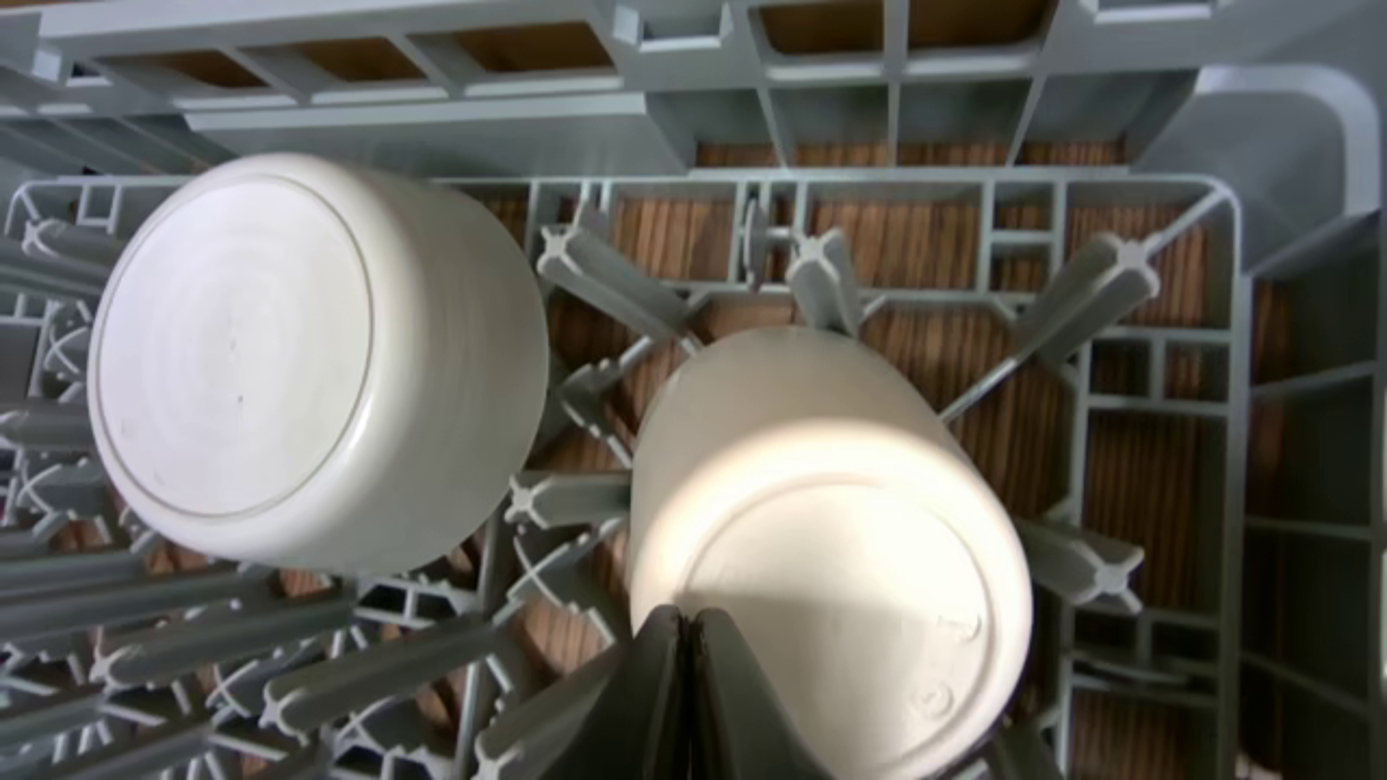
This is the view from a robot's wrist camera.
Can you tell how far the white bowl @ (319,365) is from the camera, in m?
0.16
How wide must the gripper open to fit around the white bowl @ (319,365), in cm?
11
